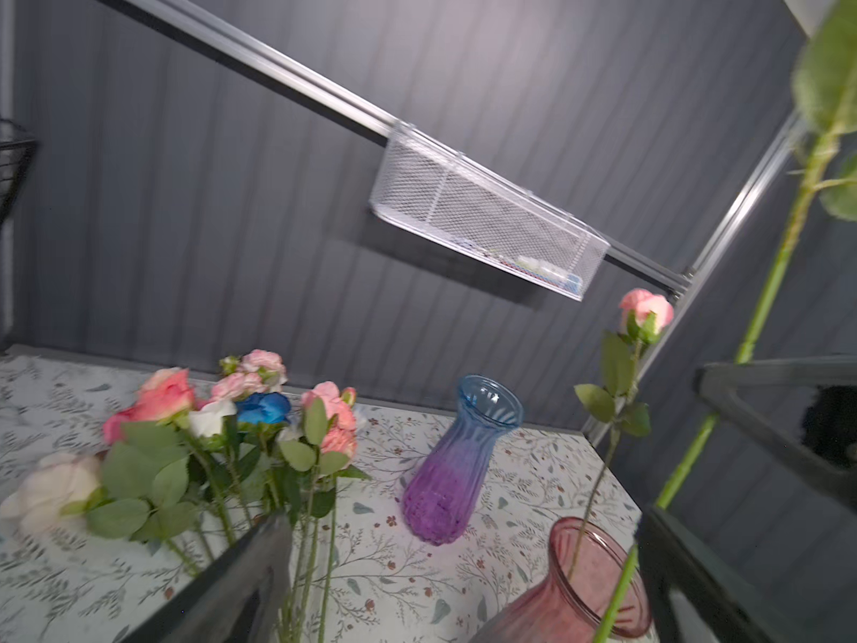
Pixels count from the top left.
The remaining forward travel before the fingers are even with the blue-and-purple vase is 29 cm.
